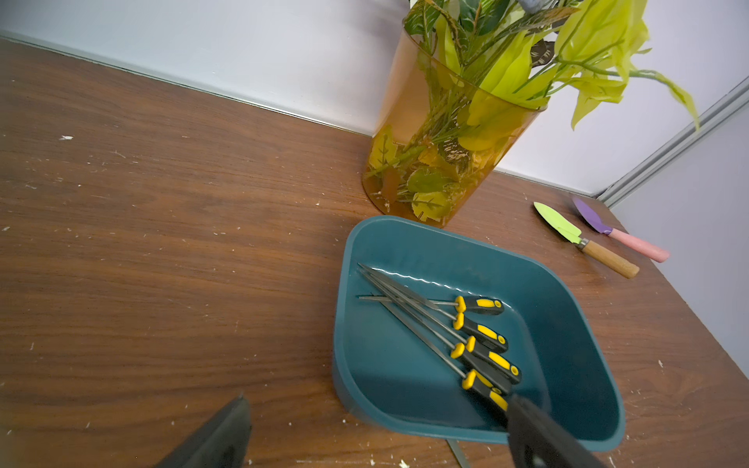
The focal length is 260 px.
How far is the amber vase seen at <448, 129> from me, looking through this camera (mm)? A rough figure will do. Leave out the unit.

266

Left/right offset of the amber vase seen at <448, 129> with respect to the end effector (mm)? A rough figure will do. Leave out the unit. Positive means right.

75

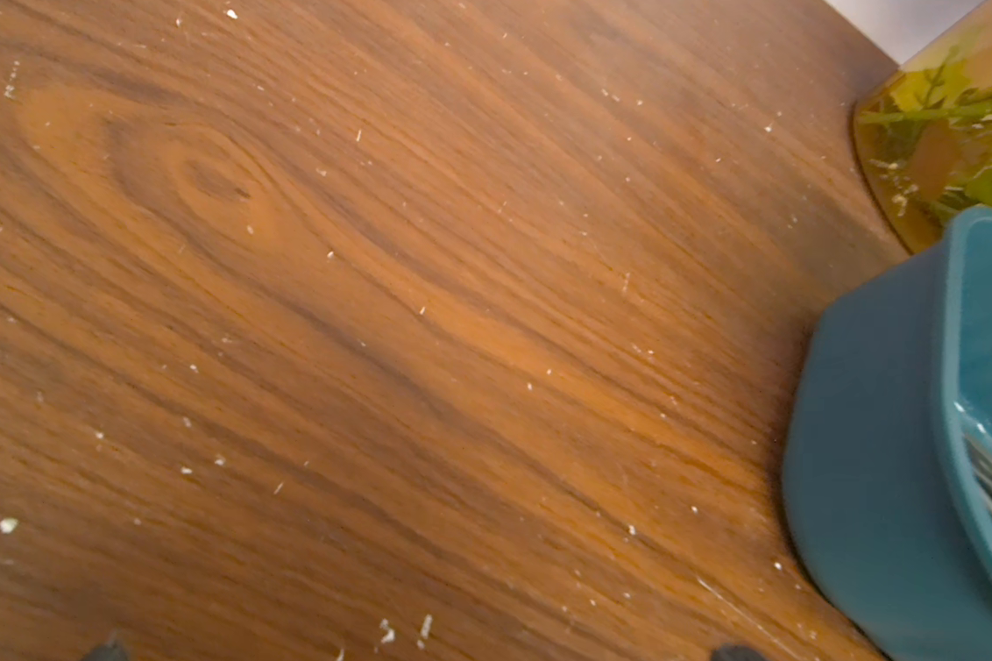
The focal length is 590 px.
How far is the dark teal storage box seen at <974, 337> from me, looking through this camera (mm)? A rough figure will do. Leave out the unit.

257

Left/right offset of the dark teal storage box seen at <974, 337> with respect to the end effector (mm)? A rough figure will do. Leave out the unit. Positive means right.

246

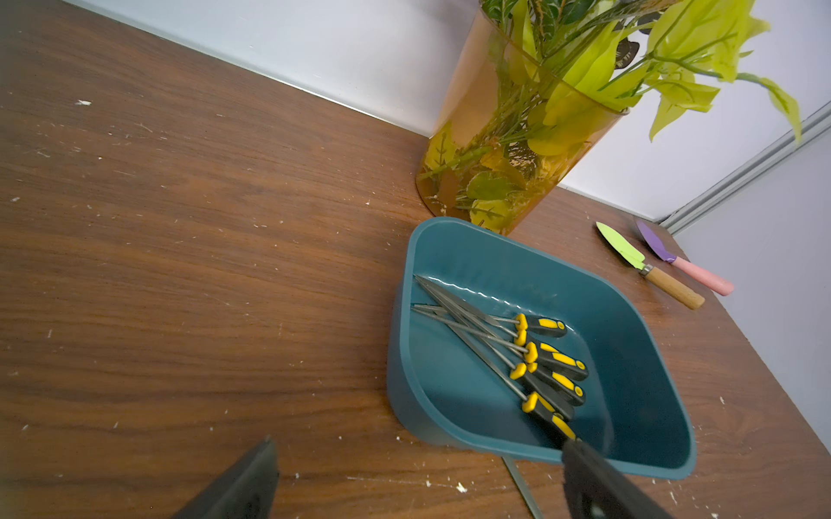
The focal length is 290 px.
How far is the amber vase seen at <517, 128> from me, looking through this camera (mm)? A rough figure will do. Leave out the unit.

269

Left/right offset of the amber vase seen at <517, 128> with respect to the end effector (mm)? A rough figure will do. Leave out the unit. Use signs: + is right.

94

